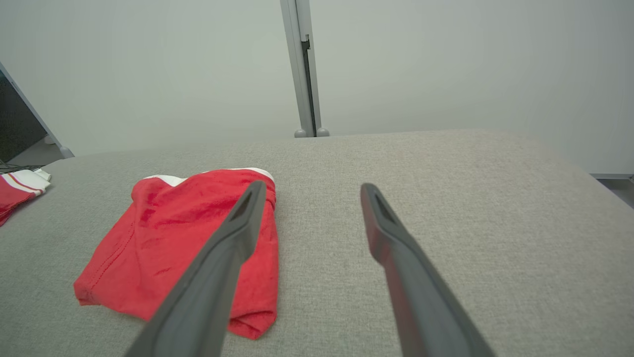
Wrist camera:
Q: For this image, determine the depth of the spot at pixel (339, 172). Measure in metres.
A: Approximately 0.342 metres.
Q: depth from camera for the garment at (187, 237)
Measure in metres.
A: Approximately 0.224 metres.
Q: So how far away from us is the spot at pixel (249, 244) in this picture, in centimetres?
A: Approximately 8.4 centimetres.
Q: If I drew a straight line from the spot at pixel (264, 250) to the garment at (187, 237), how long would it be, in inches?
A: Approximately 2.9 inches.
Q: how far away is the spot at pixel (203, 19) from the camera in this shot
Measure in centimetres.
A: Approximately 59.6 centimetres.
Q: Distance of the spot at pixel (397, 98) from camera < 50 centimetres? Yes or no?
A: No.
